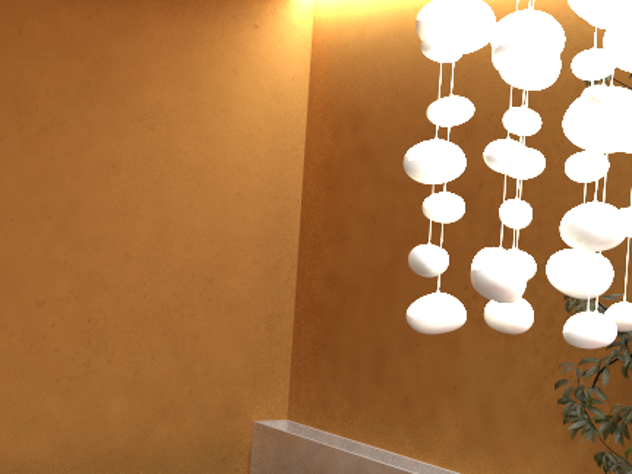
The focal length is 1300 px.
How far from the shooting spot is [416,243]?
7.08 m

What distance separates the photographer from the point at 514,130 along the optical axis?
2.76 metres

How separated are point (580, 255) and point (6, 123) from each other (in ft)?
15.7

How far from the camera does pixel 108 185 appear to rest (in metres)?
7.17

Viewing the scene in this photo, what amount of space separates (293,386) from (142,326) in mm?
1110

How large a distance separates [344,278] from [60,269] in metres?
1.65

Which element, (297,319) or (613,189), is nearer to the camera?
(613,189)

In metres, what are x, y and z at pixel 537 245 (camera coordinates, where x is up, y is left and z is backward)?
(-0.04, -1.06, -6.36)

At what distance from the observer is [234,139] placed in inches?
301

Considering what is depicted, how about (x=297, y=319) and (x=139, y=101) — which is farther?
(x=297, y=319)

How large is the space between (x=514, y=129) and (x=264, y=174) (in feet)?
16.7

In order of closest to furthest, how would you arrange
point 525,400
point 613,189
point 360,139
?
1. point 613,189
2. point 525,400
3. point 360,139

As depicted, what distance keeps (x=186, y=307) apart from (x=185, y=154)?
2.93 feet

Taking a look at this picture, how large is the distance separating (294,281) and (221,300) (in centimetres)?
53

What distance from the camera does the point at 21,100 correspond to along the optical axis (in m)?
6.83

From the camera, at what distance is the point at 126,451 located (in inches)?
289

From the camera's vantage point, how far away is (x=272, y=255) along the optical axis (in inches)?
309

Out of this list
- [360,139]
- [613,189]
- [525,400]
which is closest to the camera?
[613,189]

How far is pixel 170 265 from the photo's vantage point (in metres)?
7.43

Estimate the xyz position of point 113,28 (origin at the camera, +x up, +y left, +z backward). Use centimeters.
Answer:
(116, 113, -713)

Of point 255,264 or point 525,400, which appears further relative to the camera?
point 255,264

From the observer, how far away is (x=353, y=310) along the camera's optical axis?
24.6ft

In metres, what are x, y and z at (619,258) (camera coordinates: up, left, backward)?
(-0.09, -1.35, -5.96)
